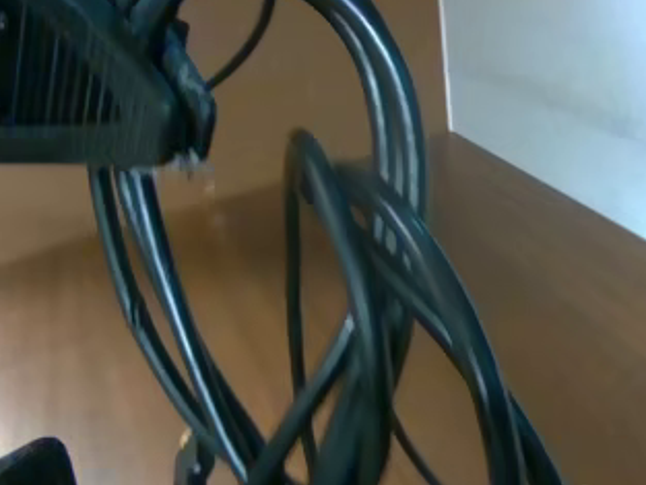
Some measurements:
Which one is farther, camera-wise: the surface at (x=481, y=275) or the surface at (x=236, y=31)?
The surface at (x=236, y=31) is farther.

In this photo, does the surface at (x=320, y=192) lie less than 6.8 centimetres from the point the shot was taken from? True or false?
false

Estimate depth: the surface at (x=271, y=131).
It's roughly 101.8 centimetres from the lens.

